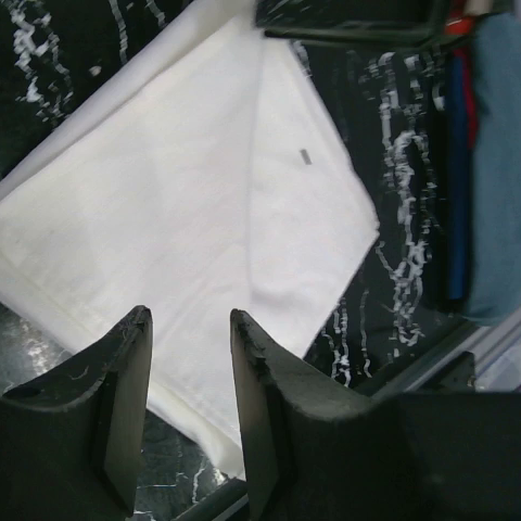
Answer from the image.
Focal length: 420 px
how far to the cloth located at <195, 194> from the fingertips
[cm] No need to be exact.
12 centimetres.
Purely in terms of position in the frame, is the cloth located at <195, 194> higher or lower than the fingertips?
Higher.
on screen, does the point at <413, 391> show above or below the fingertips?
Below.
